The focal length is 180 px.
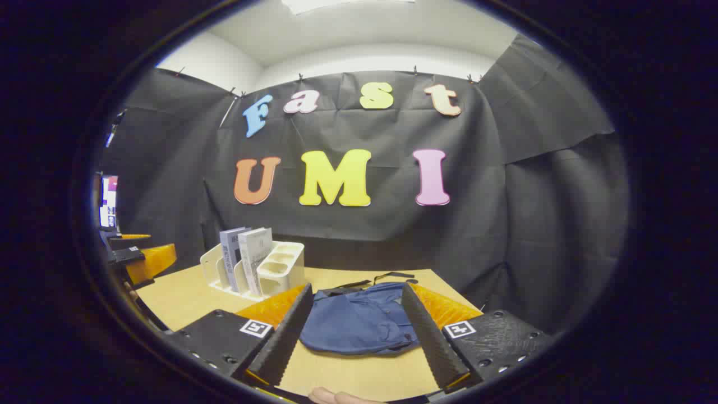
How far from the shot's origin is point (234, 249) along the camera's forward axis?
487 mm

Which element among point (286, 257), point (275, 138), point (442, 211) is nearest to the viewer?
point (286, 257)

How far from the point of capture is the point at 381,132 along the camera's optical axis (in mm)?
835

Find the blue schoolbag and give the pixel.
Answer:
(359, 322)

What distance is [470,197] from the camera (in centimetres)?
74.3

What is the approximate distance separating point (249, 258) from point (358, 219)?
50.4 cm

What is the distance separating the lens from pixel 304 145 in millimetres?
876

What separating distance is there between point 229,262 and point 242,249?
7.3 centimetres

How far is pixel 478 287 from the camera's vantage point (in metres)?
0.742

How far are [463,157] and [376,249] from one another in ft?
2.168

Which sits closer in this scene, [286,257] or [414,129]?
[286,257]

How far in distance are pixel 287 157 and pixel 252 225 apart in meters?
0.463

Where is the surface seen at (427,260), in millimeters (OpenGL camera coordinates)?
(351, -225, -839)

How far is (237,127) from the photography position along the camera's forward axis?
3.112 ft

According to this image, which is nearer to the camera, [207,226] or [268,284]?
[268,284]

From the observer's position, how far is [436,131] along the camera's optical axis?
775 mm

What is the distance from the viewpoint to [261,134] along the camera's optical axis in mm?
920

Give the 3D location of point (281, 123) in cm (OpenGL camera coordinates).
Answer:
(-43.9, 64.8, -90.0)
